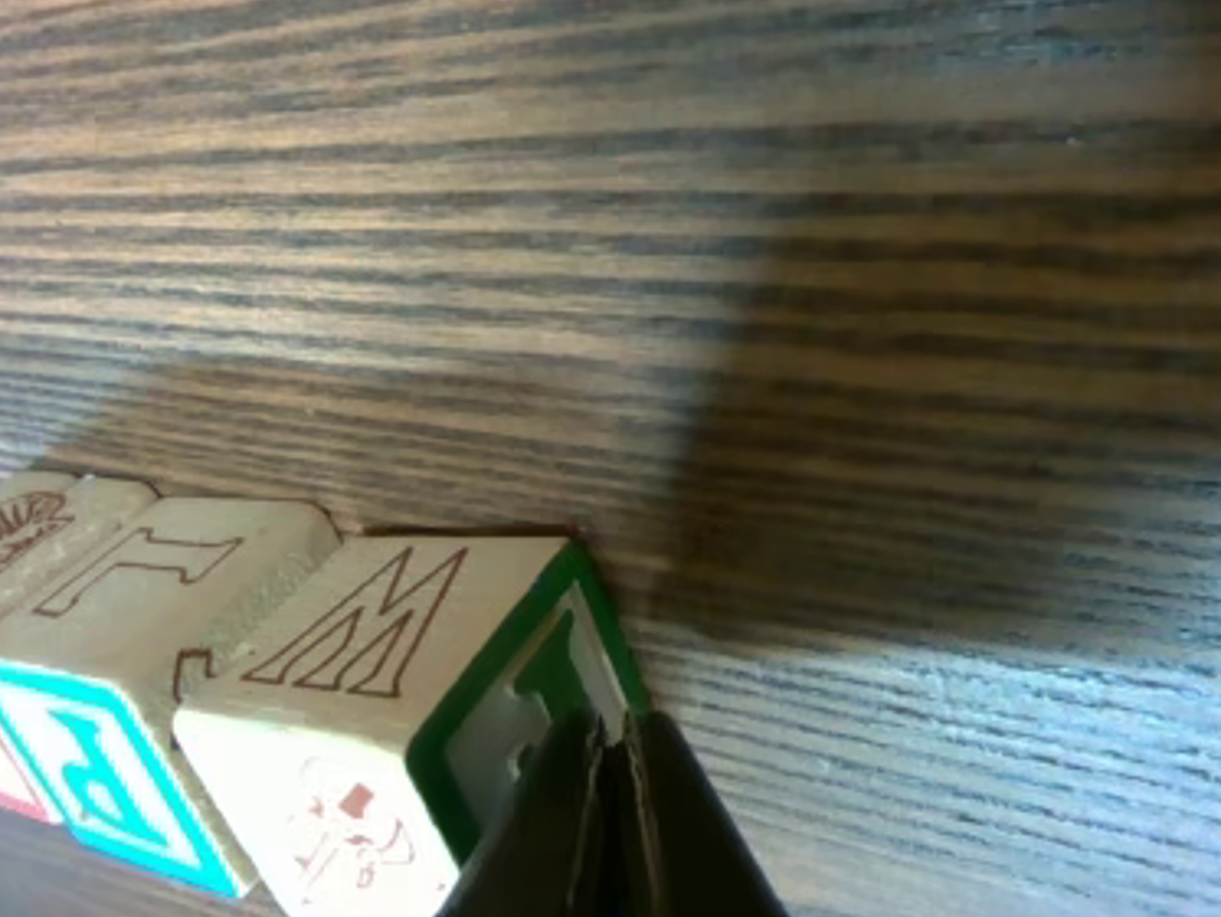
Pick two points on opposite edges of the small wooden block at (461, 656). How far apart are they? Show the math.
Actual span ≈ 4.3 cm
Edges: (257, 861), (574, 543)
Span in pixels = √((574 − 257)² + (861 − 543)²) = 449 px
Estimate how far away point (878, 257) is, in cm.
7.6
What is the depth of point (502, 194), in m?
0.088
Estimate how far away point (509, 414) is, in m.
0.101
